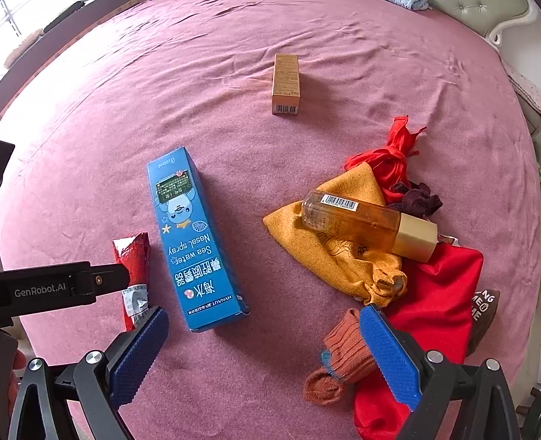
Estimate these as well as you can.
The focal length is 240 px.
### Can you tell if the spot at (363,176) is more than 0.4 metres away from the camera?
No.

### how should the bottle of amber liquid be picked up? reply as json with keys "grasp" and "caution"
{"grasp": "close the jaws across the middle of the bottle body", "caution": "grip firmly but gently, and don't lift it by the cap"}

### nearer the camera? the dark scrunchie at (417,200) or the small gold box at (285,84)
The dark scrunchie.

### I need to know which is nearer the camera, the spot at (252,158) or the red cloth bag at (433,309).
The red cloth bag at (433,309).

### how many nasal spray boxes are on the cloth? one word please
one

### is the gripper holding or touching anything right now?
no, it's empty

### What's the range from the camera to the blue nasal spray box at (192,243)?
0.189 metres.

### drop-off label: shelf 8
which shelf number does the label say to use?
shelf 8

